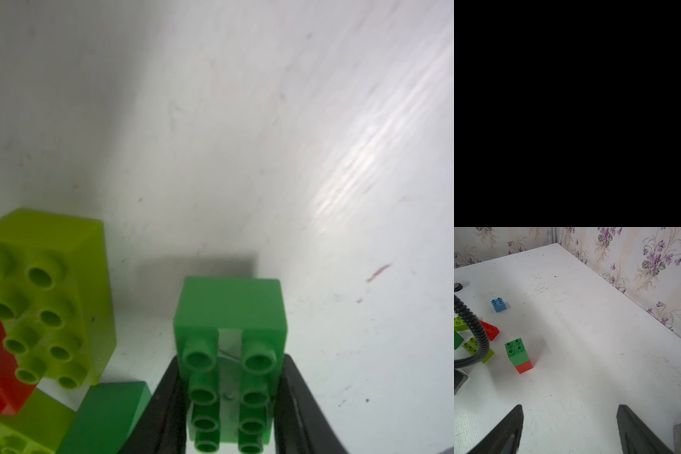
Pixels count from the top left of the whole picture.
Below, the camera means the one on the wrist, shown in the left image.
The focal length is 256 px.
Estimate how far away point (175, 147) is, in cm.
8.0
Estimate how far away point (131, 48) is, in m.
0.069
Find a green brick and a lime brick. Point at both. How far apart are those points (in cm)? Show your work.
Green brick: at (230, 310), depth ≈ 7.6 cm
Lime brick: at (43, 298), depth ≈ 8.4 cm
Gap across the image ≈ 6.2 cm
Depth gap = 8.4 − 7.6 = 0.8 cm
Straight-line distance = √(gap across the image² + depth gap²) = √(6.2² + 0.8²) = 6.3 cm
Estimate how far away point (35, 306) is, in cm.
8.7
